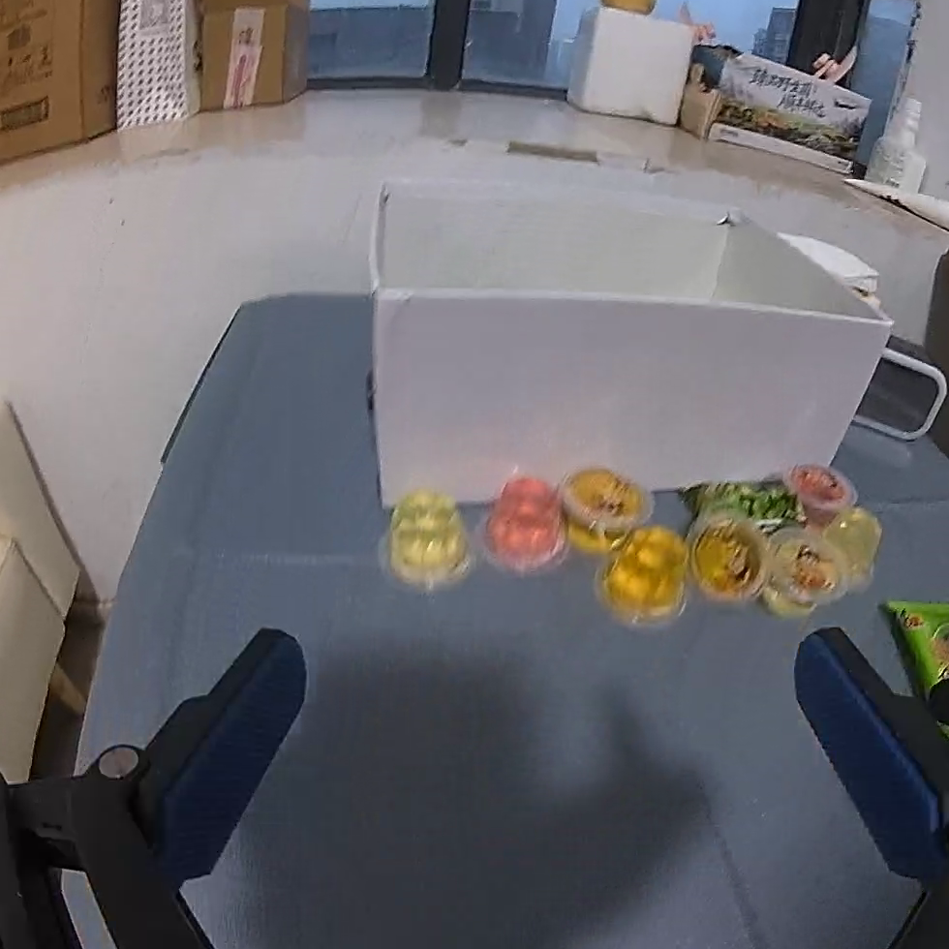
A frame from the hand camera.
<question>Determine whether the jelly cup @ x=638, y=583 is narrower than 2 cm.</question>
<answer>No</answer>
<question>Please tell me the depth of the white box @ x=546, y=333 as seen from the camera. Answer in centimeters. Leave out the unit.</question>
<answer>25.3</answer>
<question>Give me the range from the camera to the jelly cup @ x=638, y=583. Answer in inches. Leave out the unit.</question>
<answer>10.5</answer>
